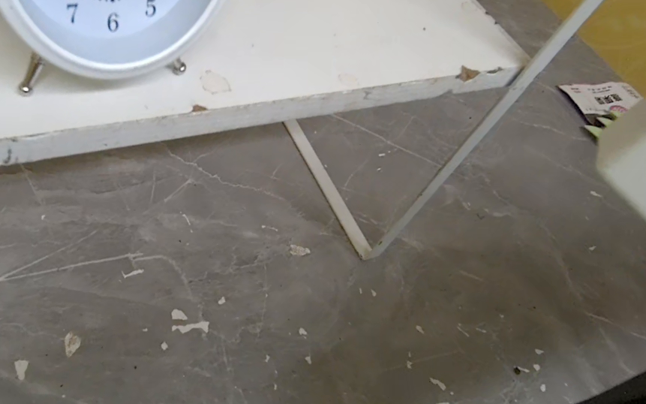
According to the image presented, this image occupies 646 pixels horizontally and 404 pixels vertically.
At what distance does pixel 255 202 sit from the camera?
0.37m

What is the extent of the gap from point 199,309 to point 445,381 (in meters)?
0.16

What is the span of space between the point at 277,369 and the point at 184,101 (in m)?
0.18

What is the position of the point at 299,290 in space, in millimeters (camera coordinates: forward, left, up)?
(343, 18, -56)

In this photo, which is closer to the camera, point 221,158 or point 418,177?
point 221,158

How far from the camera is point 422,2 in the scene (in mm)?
272

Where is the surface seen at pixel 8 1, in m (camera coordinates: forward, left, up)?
(0.113, 0.078, 0.048)

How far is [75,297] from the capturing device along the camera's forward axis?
27.4cm

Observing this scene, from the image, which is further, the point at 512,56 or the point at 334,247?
the point at 334,247

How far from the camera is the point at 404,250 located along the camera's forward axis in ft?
1.32

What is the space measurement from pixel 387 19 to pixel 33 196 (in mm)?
234

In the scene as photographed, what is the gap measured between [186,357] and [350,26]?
0.19 m

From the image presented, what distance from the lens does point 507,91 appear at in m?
0.27

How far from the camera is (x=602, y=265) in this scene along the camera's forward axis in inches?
18.88

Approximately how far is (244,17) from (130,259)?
164 millimetres

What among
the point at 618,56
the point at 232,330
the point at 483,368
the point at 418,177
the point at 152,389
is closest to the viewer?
the point at 152,389

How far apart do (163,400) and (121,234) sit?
4.18 inches

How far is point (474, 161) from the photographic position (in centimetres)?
49.9

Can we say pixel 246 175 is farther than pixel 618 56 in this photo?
No

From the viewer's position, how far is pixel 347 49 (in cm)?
22.6

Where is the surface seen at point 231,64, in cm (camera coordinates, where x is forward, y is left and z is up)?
(19.4, 3.6, 4.9)

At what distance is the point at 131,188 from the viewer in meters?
0.33

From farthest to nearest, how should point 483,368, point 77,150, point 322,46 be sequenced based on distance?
point 483,368, point 322,46, point 77,150
